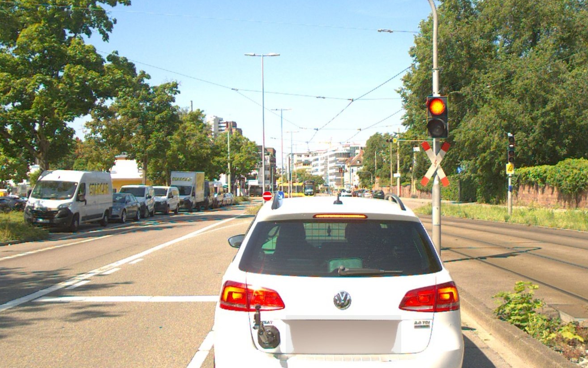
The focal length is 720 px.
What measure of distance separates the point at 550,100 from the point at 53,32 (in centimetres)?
3301

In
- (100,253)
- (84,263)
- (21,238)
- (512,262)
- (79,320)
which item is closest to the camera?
(79,320)

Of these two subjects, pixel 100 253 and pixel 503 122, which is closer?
pixel 100 253

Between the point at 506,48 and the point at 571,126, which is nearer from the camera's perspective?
the point at 571,126

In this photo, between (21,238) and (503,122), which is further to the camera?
(503,122)

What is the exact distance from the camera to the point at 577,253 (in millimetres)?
14806

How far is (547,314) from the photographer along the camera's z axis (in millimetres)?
7934

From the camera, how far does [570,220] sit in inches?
956

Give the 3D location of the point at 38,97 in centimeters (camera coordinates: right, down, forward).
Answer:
(-1131, -365, 3265)

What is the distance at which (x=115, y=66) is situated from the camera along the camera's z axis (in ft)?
113

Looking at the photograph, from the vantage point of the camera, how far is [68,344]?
726 cm

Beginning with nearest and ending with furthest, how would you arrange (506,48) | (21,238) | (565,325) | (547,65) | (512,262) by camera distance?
(565,325)
(512,262)
(21,238)
(547,65)
(506,48)

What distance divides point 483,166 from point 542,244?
121 feet

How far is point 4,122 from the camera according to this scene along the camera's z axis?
30.3 metres

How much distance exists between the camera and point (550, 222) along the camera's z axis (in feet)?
80.7

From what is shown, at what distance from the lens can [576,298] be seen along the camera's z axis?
8.97m

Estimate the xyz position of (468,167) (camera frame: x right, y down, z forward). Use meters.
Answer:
(14.58, -1.34, 59.91)

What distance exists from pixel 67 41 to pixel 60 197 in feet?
39.2

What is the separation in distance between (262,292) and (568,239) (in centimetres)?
1571

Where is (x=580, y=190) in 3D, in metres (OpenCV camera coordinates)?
(15.50, 0.32, 38.55)

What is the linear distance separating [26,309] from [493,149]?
148 ft

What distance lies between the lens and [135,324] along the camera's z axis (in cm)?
842

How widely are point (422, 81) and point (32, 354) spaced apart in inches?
2100
